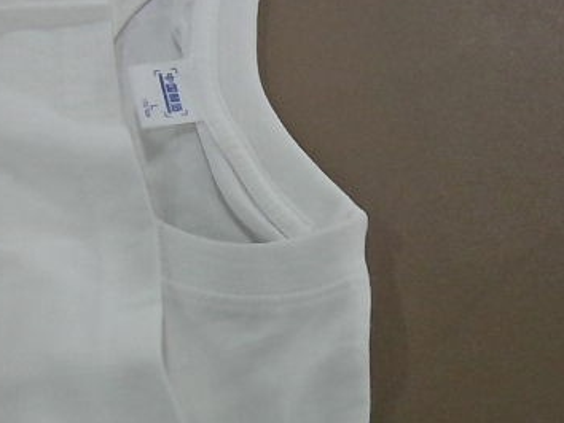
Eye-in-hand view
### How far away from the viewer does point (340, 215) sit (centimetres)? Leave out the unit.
27.6

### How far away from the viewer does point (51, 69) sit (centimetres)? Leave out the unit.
33.7

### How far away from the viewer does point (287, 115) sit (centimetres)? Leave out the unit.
30.3

